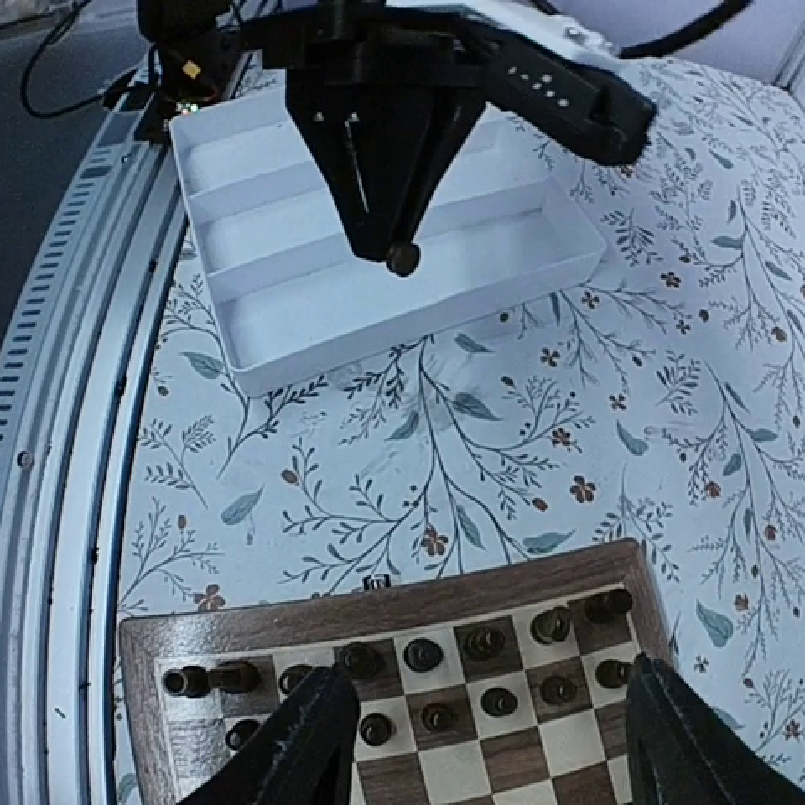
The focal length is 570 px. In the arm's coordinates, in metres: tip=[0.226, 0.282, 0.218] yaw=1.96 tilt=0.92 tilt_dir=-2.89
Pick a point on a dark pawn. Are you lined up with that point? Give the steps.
Dark pawn: pixel (423, 654)
Where the gripper would land, going straight down: (421, 676)
Gap right in the picture ≈ 0.000 m
Gap up in the picture ≈ 0.011 m
Picture right, in the arm's axes = (cos(yaw), sin(yaw)) = (cos(1.96), sin(1.96)) = (-0.379, 0.925)
Picture up, in the arm's axes = (-sin(yaw), cos(yaw)) = (-0.925, -0.379)
Move = gap right × picture right + gap up × picture up = 0.000 × (-0.379, 0.925) + 0.011 × (-0.925, -0.379) = (-0.010, -0.004) m
Target = tip + move = (0.226, 0.282) + (-0.010, -0.004) = (0.216, 0.278) m
Distance to move = √((-0.010)² + (-0.004)²) = 0.011 m
Lined up (within 0.02 m)? 0.011 < 0.02, so yes
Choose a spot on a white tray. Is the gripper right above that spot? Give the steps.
White tray: pixel (304, 309)
Where the gripper would land, going straight down: (421, 676)
Gap right in the picture ≈ -0.082 m
Gap up in the picture ≈ 0.224 m
Picture right, in the arm's axes = (cos(yaw), sin(yaw)) = (cos(1.96), sin(1.96)) = (-0.379, 0.925)
Picture up, in the arm's axes = (-sin(yaw), cos(yaw)) = (-0.925, -0.379)
Move = gap right × picture right + gap up × picture up = -0.082 × (-0.379, 0.925) + 0.224 × (-0.925, -0.379) = (-0.176, -0.161) m
Target = tip + move = (0.226, 0.282) + (-0.176, -0.161) = (0.050, 0.121) m
Distance to move = √((-0.176)² + (-0.161)²) = 0.239 m
Lined up (within 0.02 m)? 0.239 ≥ 0.02, so no
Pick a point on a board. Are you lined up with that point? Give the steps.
Board: pixel (542, 755)
Where the gripper would land, going straight down: (421, 676)
Gap right in the picture ≈ 0.059 m
Gap up in the picture ≈ -0.043 m
Picture right, in the arm's axes = (cos(yaw), sin(yaw)) = (cos(1.96), sin(1.96)) = (-0.379, 0.925)
Picture up, in the arm's axes = (-sin(yaw), cos(yaw)) = (-0.925, -0.379)
Move = gap right × picture right + gap up × picture up = 0.059 × (-0.379, 0.925) + (-0.043) × (-0.925, -0.379) = (0.017, 0.071) m
Target = tip + move = (0.226, 0.282) + (0.017, 0.071) = (0.243, 0.353) m
Distance to move = √(0.017² + 0.071²) = 0.073 m
Lined up (within 0.02 m)? 0.073 ≥ 0.02, so no
